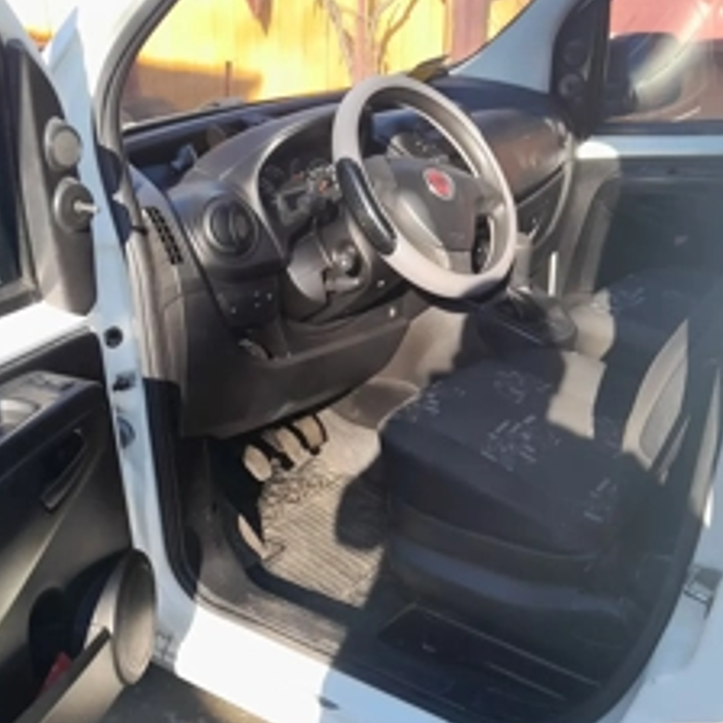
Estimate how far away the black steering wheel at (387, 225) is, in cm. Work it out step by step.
Opposite edges: (354, 85), (498, 289)
True size ~ 38.9 cm
Apparent size = sqrt((498 - 354)**2 + (289 - 85)**2) = 250 px
Focal length ~ 970 px
Depth = focal length * true size / apparent size = 970 * 38.9 / 250 = 150.9 cm
